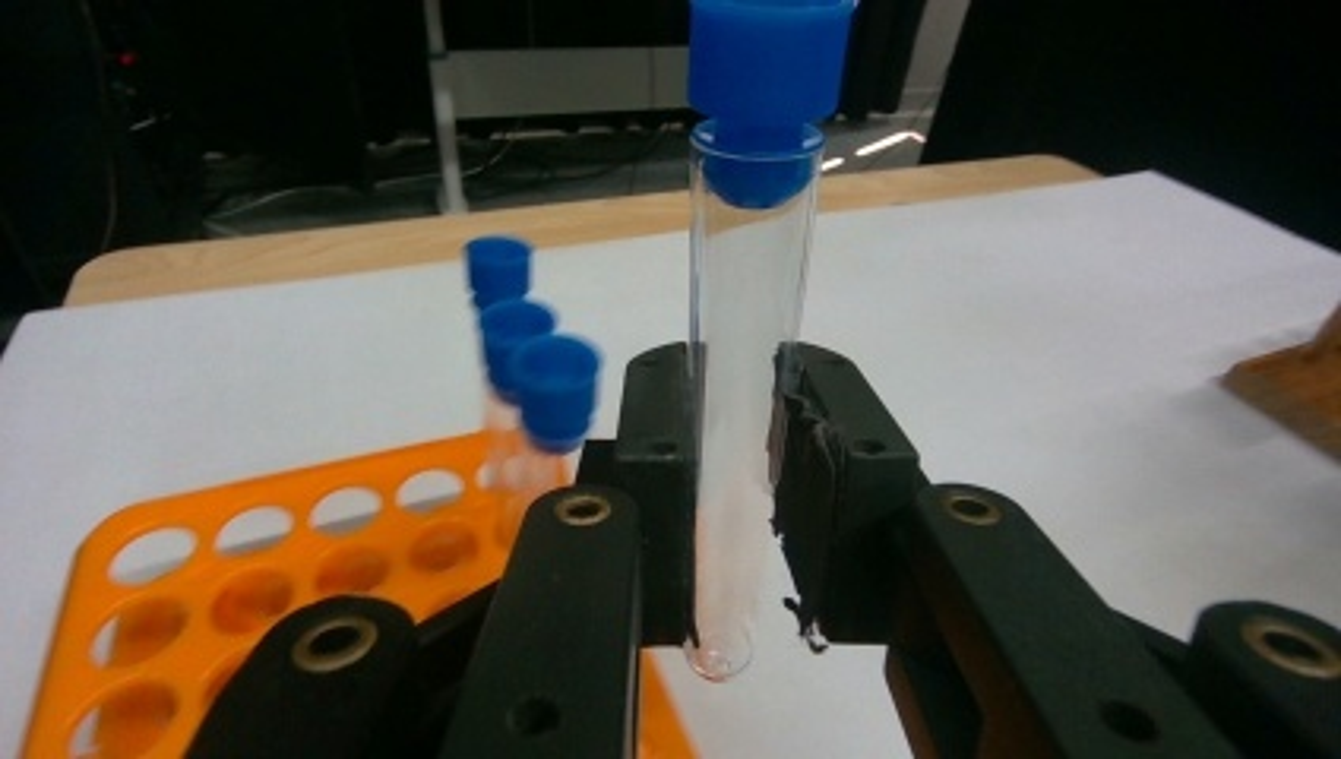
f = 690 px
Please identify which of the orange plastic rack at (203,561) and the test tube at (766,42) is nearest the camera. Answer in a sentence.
Comparing the orange plastic rack at (203,561) and the test tube at (766,42), the smaller distance from the camera belongs to the test tube.

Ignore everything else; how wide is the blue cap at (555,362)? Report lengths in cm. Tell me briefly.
The blue cap at (555,362) is approximately 1.4 centimetres in width.

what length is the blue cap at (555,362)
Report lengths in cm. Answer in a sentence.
The physical length of the blue cap at (555,362) comes to roughly 2.2 centimetres.

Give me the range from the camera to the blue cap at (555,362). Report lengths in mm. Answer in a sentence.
The blue cap at (555,362) has a depth from the camera of 130 millimetres.

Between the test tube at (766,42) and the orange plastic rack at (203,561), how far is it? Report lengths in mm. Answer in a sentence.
As the crow flies, the orange plastic rack at (203,561) to the test tube at (766,42) is 184 millimetres.

